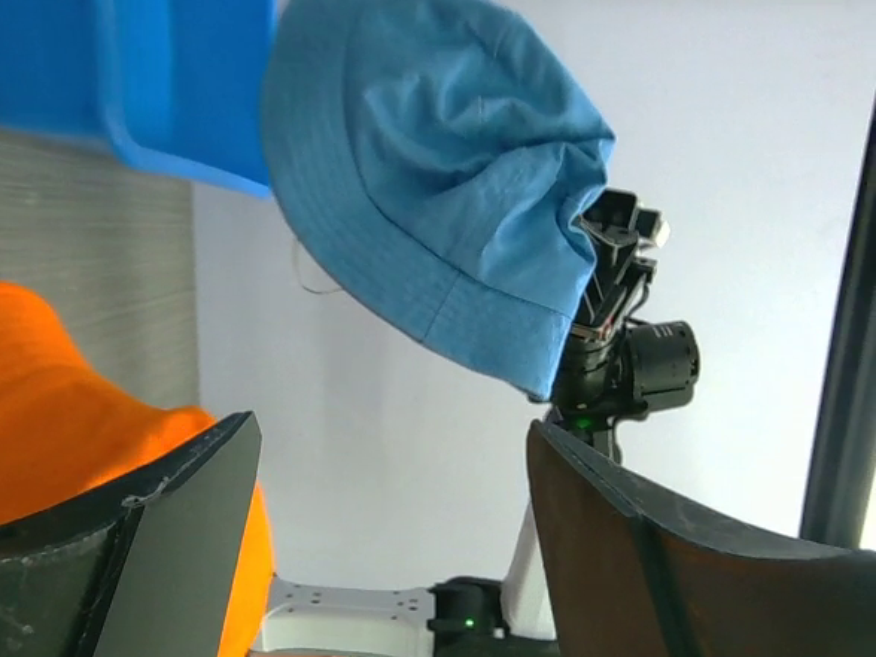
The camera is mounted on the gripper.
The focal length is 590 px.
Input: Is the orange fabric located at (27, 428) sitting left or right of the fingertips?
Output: Left, no doubt.
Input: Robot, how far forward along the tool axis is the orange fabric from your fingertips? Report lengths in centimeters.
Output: The orange fabric is 4.6 cm ahead.
